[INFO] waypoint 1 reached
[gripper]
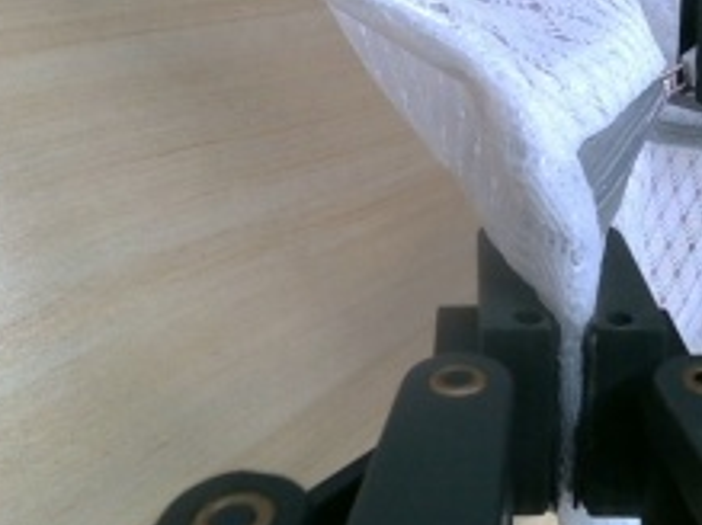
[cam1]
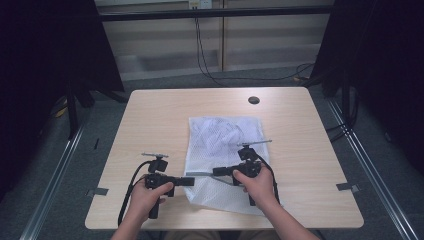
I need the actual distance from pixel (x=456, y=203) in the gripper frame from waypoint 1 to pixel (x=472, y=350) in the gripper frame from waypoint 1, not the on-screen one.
10.3 cm
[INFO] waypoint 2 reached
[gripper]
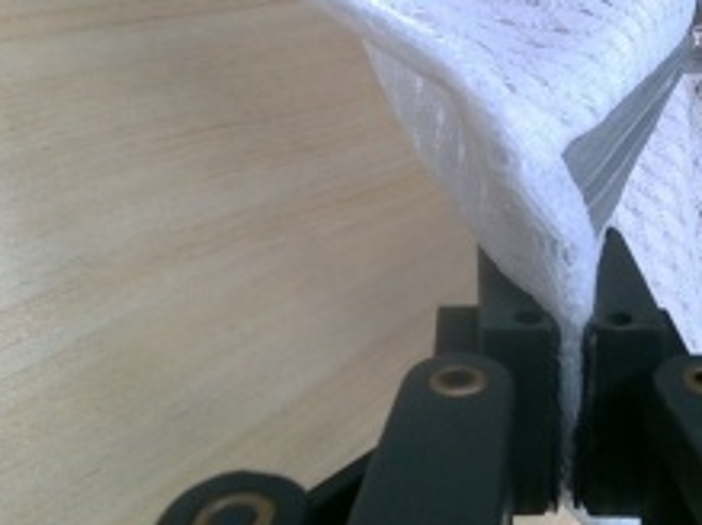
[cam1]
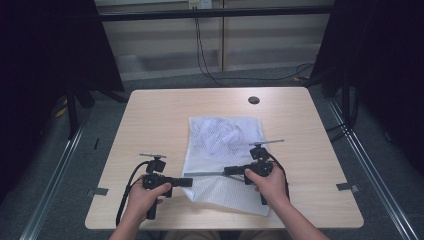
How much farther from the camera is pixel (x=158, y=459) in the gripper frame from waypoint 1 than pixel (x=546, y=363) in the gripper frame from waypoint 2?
5.4 cm
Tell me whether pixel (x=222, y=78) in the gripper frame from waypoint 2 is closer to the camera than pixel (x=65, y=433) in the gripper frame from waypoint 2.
no
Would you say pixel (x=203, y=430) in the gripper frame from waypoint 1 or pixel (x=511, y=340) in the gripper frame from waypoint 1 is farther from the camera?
pixel (x=203, y=430) in the gripper frame from waypoint 1
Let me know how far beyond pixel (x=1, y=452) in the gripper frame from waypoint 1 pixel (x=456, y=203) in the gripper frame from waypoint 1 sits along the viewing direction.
6.1 cm
